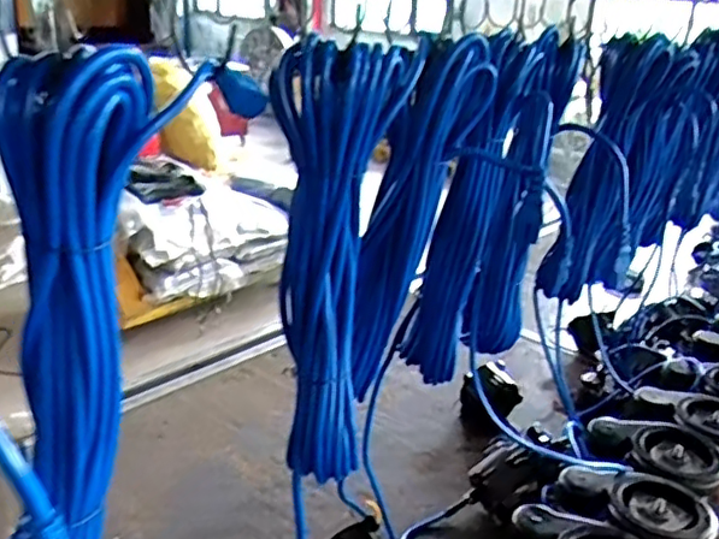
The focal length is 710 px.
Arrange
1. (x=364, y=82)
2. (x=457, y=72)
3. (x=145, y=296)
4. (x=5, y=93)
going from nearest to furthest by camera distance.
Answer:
1. (x=5, y=93)
2. (x=364, y=82)
3. (x=457, y=72)
4. (x=145, y=296)

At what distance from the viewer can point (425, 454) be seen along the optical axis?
1145mm

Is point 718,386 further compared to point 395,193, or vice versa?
point 718,386

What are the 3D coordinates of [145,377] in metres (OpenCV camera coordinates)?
(-0.402, 0.202, 1.330)

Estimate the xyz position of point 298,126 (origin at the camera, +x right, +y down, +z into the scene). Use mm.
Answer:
(-41, -96, 477)

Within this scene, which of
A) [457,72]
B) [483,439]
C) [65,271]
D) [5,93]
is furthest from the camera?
[483,439]

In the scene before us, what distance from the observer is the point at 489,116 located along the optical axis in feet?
1.955

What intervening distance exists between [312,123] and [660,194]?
2.123 feet

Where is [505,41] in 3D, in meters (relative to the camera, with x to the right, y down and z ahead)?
(0.119, -0.187, 0.581)

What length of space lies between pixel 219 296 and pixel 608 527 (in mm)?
2340

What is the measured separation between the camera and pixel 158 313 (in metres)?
2.844

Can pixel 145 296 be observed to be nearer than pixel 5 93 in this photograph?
No

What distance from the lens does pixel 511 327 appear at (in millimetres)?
758

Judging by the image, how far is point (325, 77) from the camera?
0.464 m

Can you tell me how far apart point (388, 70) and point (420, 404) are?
2.904 ft

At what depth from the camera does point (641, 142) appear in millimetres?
890

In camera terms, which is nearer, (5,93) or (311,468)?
(5,93)

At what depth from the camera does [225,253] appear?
2.895 m

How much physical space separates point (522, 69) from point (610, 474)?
0.508 meters

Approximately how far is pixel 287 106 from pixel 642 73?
0.493 m

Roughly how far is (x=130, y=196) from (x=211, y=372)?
1.635 m

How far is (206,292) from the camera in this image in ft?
9.488

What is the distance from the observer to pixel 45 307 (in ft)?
1.202
